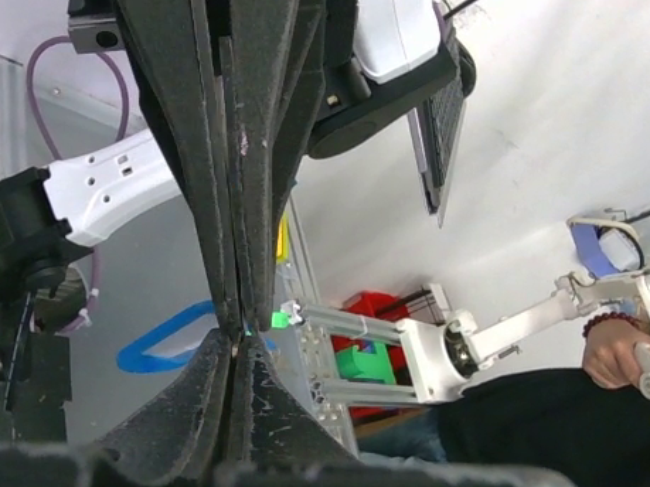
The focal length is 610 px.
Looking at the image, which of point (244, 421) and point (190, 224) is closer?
point (244, 421)

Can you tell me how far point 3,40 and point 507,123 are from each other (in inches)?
43.98

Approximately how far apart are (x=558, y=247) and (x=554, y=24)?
123.8 centimetres

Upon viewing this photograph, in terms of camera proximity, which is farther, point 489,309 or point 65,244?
point 489,309

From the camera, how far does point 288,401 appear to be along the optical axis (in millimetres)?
98

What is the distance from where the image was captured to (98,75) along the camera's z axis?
0.751m

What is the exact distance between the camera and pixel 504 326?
42.51 inches

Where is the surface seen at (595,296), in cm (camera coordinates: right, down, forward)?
(42.8, 8.6, 101.6)

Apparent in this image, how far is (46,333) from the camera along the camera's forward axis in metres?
0.575

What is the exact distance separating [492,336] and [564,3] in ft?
1.955

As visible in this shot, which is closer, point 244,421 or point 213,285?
point 244,421

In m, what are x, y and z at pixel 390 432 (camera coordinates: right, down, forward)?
(0.112, 0.334, 1.080)

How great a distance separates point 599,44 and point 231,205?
1.335 meters

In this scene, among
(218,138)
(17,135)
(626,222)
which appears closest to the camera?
(218,138)

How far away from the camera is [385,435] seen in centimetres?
108.1

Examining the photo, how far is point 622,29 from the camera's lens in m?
1.251

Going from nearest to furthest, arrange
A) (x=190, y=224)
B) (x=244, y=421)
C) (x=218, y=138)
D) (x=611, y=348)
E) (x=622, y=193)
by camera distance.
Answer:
(x=244, y=421)
(x=218, y=138)
(x=190, y=224)
(x=611, y=348)
(x=622, y=193)

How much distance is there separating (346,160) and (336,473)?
1.415 m

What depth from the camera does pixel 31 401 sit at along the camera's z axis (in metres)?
0.531

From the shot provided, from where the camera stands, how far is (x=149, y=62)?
11.7cm

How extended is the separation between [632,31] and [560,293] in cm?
57.7

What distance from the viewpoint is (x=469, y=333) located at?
42.46 inches

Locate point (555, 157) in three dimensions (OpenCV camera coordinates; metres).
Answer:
(0.610, -0.226, 1.708)
